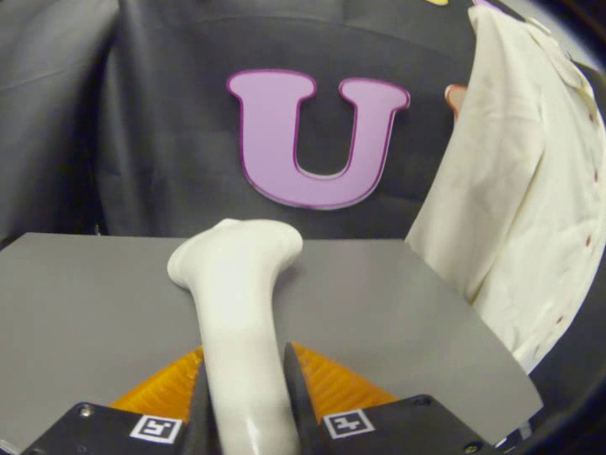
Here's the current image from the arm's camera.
Of pixel 125,89 and pixel 164,229, the shallower in depth is pixel 125,89.
Measured point to point, pixel 118,312 and pixel 372,177 are 48.8 cm apart.
The z-distance from the camera to pixel 372,177 is 51.9 cm.
